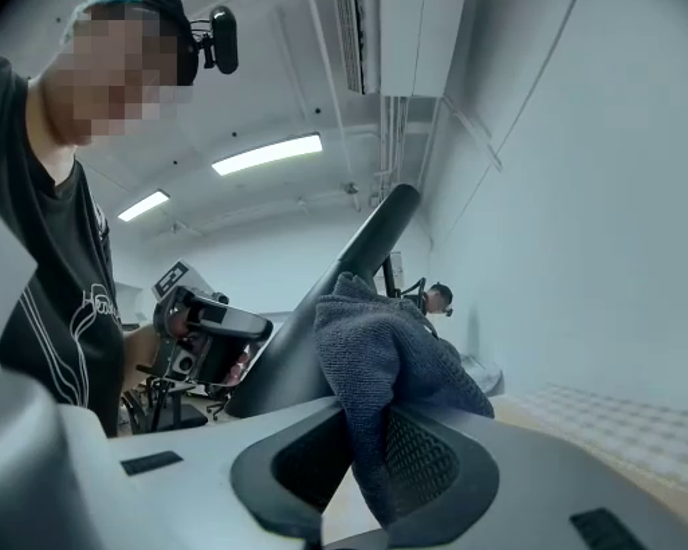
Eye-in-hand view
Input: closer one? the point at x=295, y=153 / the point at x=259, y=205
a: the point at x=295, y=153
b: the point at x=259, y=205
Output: a
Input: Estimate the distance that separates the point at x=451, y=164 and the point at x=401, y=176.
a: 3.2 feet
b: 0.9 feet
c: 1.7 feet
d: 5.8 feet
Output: a
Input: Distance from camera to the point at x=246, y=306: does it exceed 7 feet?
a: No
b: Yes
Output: b
